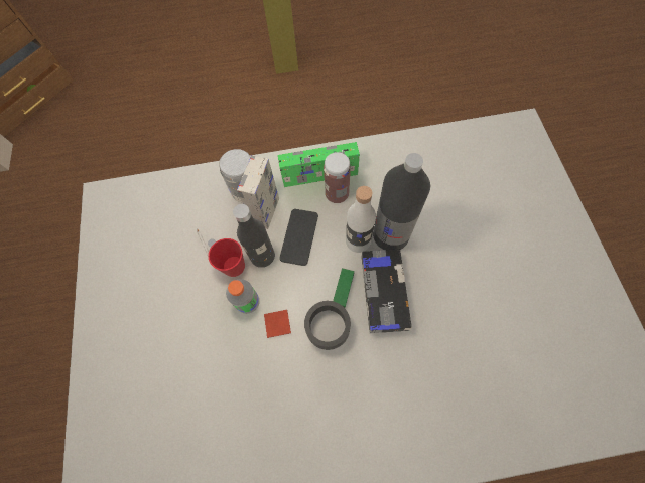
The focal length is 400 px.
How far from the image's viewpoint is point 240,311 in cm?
88.0

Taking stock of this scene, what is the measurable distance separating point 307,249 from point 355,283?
0.453ft

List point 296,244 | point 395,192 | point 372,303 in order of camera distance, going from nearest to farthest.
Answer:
point 395,192, point 372,303, point 296,244

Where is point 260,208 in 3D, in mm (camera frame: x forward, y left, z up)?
(873, 136, 72)

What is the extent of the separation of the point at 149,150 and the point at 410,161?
1.739m

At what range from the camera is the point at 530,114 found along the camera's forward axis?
1.081m

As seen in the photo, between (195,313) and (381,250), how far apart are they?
44.7 centimetres

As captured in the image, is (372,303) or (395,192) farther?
(372,303)

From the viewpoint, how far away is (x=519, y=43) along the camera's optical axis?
7.308 feet

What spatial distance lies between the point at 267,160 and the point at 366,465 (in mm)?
645

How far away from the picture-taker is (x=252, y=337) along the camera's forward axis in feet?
2.861

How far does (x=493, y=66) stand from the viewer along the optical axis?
2.168 metres

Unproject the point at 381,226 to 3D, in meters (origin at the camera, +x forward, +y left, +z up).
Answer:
(0.854, -0.127, 0.031)

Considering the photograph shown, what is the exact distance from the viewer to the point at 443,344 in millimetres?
853

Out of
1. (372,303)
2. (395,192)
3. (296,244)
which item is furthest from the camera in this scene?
(296,244)

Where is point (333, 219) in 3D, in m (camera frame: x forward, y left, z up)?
(0.977, -0.026, 0.053)

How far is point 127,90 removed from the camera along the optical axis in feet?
7.191

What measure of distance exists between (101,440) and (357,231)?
26.44 inches

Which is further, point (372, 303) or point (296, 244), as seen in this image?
point (296, 244)

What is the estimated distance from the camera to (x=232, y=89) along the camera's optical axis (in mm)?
2169

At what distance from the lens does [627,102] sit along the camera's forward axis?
80.52 inches

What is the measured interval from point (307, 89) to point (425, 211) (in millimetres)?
1435
